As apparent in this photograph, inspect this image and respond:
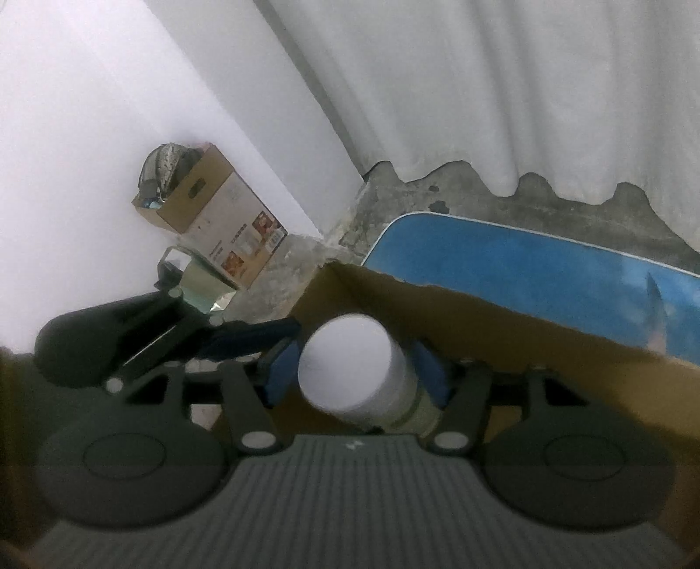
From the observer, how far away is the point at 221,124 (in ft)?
2.725

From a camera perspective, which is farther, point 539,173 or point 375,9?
point 539,173

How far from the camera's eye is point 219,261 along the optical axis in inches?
43.03

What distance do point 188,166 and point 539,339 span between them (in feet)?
3.538

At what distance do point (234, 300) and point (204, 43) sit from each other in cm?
91.7

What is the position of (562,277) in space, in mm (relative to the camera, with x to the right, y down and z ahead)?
(175, 9, 234)

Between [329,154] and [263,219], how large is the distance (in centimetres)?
34.7

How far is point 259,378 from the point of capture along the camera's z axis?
3.48 inches

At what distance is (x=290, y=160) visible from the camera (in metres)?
0.960

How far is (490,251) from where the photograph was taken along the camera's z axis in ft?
0.934

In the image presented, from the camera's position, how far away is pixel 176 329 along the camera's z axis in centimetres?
13.5

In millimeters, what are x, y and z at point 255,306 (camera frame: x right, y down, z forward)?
(-356, 139, 1134)

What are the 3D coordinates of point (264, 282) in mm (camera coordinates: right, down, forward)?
(-336, 54, 1188)

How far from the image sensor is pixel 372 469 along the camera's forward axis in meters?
0.049

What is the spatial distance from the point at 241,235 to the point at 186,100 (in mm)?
521

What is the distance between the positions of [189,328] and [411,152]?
0.992m

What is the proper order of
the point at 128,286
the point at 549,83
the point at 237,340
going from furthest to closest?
the point at 128,286 > the point at 549,83 > the point at 237,340

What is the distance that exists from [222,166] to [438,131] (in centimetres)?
69.6

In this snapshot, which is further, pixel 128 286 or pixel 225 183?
pixel 128 286

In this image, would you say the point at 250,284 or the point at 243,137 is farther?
the point at 250,284

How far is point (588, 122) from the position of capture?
0.575 m

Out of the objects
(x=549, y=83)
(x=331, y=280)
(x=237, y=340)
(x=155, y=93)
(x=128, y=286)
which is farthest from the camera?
(x=128, y=286)

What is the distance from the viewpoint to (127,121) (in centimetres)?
98.0
